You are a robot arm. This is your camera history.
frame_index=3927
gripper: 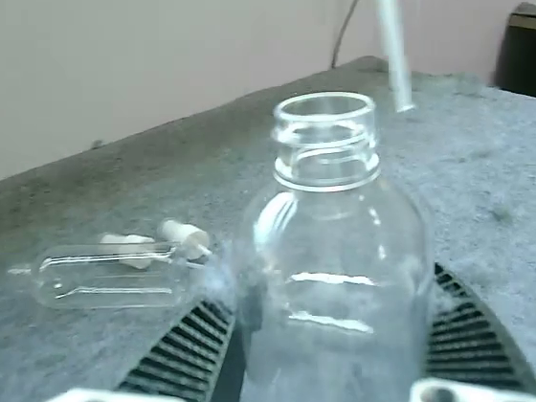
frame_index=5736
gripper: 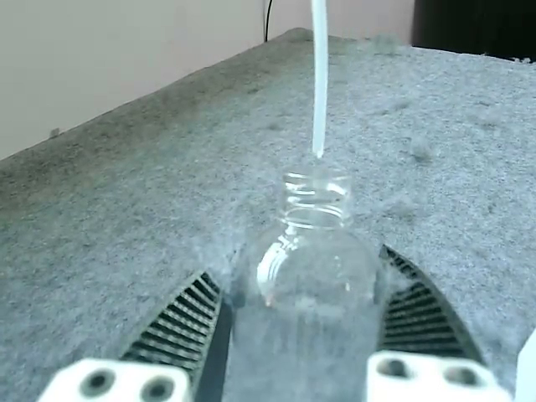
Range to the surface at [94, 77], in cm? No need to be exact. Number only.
47
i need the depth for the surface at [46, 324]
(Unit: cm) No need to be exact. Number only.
25
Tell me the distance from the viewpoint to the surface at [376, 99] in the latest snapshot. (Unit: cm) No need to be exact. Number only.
46
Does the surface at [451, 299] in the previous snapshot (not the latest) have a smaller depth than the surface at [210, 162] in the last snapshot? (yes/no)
Yes
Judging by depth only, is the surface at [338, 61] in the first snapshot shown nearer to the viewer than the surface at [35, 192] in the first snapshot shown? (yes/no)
No
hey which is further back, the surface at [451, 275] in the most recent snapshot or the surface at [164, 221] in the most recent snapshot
surface at [164, 221] in the most recent snapshot
